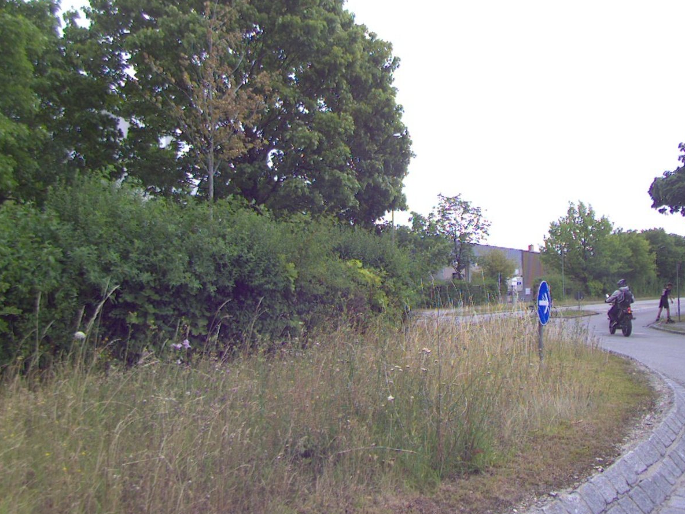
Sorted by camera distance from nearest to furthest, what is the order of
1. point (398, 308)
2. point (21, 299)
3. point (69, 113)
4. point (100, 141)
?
1. point (21, 299)
2. point (398, 308)
3. point (69, 113)
4. point (100, 141)

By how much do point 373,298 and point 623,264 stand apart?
72.6 m

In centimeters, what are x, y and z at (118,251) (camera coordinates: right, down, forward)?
(-245, -6, 628)

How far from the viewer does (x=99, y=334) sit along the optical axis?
20.0ft

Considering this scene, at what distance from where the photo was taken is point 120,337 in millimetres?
6221

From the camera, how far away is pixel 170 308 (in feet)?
21.2

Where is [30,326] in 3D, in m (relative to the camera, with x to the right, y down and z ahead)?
(-3.08, 0.66, 5.68)

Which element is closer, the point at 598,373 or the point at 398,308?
the point at 598,373

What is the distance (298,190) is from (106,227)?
651cm

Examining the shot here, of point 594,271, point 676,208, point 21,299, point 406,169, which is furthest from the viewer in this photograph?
point 594,271

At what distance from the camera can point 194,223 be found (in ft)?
24.0

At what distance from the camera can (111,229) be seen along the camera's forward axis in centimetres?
639

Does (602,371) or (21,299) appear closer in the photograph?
(21,299)

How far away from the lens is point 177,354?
5.94m

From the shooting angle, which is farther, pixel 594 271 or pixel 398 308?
pixel 594 271

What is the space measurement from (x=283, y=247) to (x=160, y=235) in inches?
61.1

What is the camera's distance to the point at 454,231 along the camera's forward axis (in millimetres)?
47412

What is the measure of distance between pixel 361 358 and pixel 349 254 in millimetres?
2949

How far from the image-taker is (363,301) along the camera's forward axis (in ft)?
27.8

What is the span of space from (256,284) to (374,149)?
8.82 meters

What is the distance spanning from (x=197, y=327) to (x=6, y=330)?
187 cm

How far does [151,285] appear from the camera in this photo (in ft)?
20.5

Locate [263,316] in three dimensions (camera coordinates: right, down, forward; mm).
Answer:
(-941, 679, 6788)
